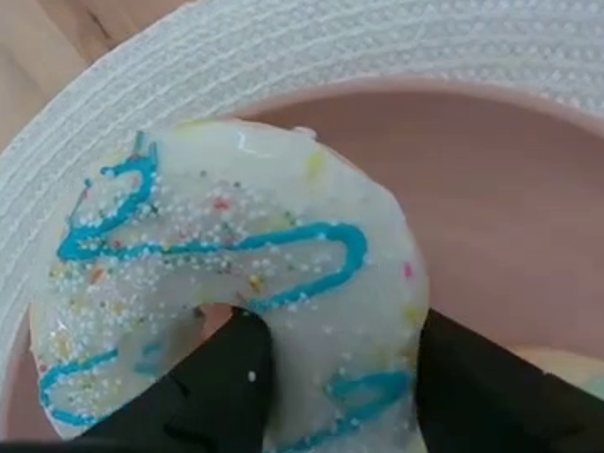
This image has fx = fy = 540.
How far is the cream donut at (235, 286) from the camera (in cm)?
9.9
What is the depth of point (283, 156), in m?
0.087
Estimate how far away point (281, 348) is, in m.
0.092
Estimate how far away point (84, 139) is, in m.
0.159
